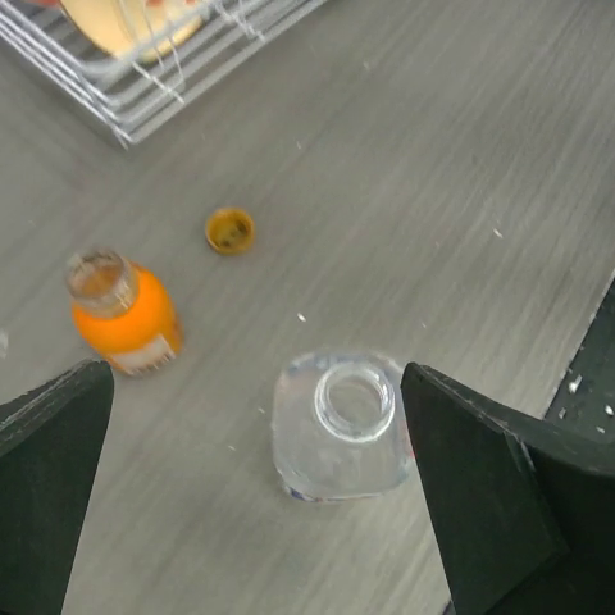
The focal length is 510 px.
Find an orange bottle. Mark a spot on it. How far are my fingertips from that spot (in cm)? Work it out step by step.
Where the fingertips would meet: pixel (256, 372), depth ≈ 14.9 cm
Orange bottle: pixel (126, 317), depth ≈ 31.0 cm
Forward = object depth - fingertip depth = 31.0 - 14.9 = 16.1 cm
Right of the fingertips ≈ -8.4 cm
Down from the fingertips ≈ -1.4 cm
Total distance = sqrt(forward^2 + right^2 + down^2) = sqrt(16.1^2 + (-8.4)^2 + (-1.4)^2) = 18.2 cm
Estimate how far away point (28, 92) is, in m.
0.503
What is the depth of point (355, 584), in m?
0.328
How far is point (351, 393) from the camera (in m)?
0.194
